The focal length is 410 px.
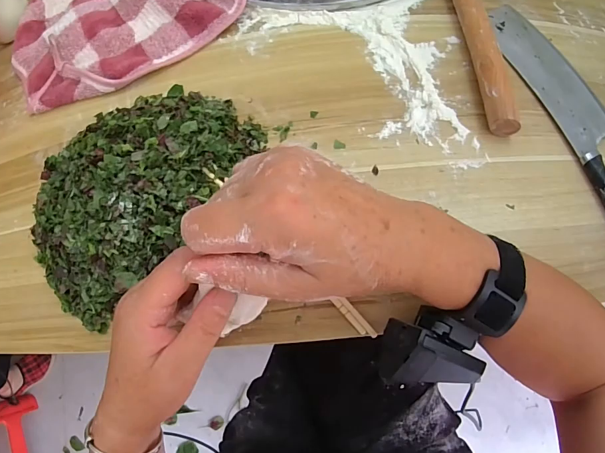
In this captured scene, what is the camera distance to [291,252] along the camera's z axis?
0.185 metres

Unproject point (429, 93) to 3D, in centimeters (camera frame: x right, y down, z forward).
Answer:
(11.7, -11.9, 34.0)

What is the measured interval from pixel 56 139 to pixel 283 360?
373mm

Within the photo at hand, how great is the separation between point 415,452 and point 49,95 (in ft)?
1.828

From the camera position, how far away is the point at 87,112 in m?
0.373

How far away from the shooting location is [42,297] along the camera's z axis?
0.317 meters

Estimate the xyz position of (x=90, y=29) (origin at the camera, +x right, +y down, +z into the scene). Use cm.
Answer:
(-22.1, -23.2, 37.8)

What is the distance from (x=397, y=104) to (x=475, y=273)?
0.608 ft

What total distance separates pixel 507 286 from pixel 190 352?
0.184 metres

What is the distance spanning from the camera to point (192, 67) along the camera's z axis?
1.230 feet

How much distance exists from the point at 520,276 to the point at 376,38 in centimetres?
25.7

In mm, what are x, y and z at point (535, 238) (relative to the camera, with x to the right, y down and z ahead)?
(192, 3, 295)

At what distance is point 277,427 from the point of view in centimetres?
43.1

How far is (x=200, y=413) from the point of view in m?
0.953

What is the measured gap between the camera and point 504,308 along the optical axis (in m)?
0.213

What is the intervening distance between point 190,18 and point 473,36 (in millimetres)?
280

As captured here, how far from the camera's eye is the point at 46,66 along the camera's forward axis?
0.382 meters

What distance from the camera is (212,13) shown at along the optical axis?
0.374 m
